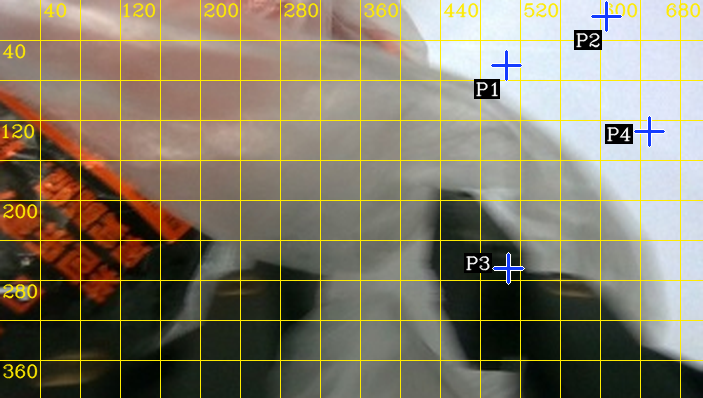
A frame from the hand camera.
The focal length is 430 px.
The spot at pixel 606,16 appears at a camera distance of 22.8 cm.
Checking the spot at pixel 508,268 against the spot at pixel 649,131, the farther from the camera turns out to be the spot at pixel 649,131.
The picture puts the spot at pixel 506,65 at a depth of 20.3 cm.
